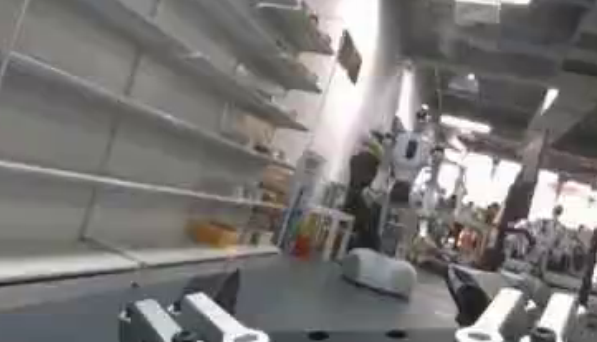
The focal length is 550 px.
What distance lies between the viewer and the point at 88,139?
230.6 centimetres

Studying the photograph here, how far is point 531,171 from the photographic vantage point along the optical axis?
5.937 m

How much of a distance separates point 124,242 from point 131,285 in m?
0.338

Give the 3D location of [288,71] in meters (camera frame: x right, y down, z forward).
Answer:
(-0.067, -0.697, 3.832)

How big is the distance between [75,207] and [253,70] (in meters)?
1.762

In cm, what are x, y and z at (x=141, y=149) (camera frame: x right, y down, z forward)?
(-76.1, -10.7, 269.6)

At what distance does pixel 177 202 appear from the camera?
10.193ft

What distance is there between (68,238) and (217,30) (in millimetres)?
1398

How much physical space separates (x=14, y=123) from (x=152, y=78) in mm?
799

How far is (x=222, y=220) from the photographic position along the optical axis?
379.1 centimetres

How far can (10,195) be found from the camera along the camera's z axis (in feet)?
6.428

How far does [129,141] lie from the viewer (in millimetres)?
2572

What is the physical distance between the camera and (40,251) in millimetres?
2144

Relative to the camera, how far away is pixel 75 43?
206.6cm

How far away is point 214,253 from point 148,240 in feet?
1.869

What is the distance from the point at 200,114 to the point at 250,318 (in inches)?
48.04

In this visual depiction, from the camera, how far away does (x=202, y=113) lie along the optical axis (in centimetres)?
315.4

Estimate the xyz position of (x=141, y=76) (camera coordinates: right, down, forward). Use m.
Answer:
(-0.711, -0.430, 2.506)
